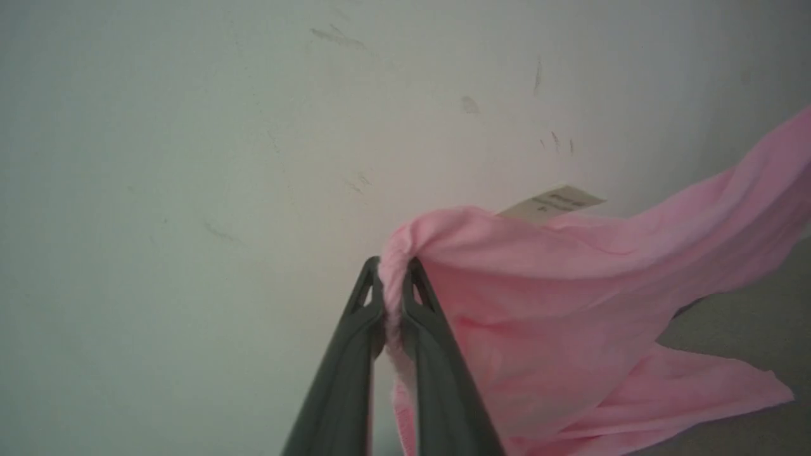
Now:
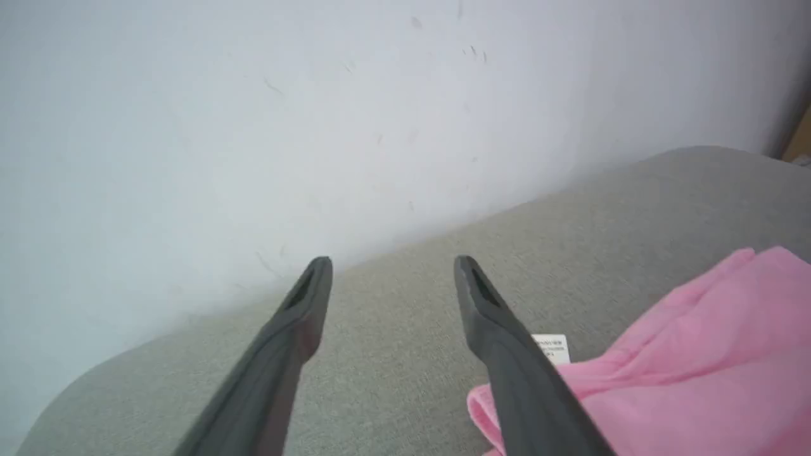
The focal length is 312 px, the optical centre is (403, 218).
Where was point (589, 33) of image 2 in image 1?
[720, 126]
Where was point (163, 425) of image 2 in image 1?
out of view
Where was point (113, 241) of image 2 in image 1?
out of view
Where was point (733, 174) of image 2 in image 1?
out of view
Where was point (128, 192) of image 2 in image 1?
out of view
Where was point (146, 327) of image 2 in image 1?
out of view
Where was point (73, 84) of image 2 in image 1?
out of view
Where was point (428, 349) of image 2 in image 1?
out of view
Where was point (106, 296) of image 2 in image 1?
out of view
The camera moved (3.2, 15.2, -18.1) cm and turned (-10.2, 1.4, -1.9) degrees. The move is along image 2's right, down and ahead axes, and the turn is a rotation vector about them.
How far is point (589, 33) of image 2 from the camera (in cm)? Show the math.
Same point in image 1: (720, 126)
Lens distortion: too large to triangulate
Depth ≈ 46.9 cm
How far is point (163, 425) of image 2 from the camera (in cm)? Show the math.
Same point in image 1: out of view, so can't triangulate
Depth ≈ 27.1 cm
